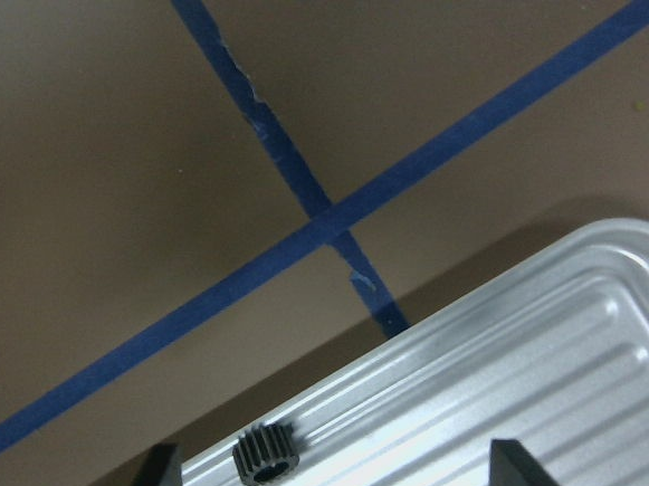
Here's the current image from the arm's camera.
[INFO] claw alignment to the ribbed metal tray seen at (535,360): Right by 0.073 m, up by 0.023 m.
